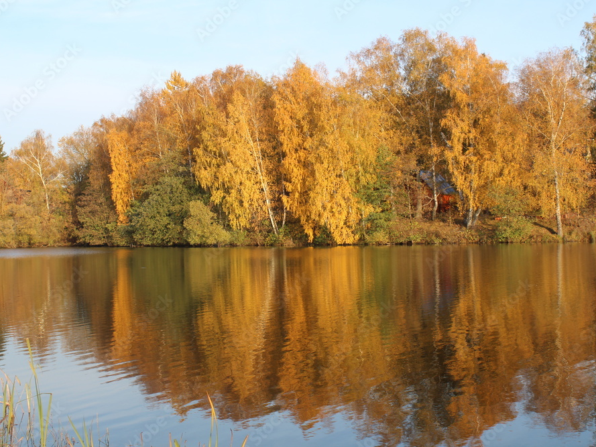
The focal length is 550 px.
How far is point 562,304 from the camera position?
16.2 metres

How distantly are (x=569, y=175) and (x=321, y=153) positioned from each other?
17882 millimetres

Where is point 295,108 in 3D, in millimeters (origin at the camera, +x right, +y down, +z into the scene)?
(-160, -9161, 43598)

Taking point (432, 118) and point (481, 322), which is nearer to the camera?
point (481, 322)

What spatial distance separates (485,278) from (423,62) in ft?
87.2

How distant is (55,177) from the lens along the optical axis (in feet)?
215

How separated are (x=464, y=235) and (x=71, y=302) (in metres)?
29.5

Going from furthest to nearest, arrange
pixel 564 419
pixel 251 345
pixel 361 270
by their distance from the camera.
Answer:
pixel 361 270 > pixel 251 345 > pixel 564 419

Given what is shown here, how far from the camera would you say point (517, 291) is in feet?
61.1

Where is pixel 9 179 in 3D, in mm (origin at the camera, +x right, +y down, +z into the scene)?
(-32822, -5026, 62315)

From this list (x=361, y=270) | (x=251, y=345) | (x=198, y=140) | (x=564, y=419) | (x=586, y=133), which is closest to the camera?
(x=564, y=419)

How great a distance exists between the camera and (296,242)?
147 feet

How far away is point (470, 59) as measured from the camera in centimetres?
4093

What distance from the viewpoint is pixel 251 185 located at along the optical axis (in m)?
44.8

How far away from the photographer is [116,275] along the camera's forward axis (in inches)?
1127

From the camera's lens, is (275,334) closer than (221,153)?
Yes

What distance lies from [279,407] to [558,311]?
384 inches

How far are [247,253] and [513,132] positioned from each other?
21.5m

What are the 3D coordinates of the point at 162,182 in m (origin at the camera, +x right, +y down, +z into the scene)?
(-12.67, -3.83, 51.17)

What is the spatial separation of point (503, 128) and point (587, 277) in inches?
818

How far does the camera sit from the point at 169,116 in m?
53.7

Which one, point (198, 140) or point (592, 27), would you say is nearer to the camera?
point (592, 27)

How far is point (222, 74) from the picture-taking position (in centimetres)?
5358
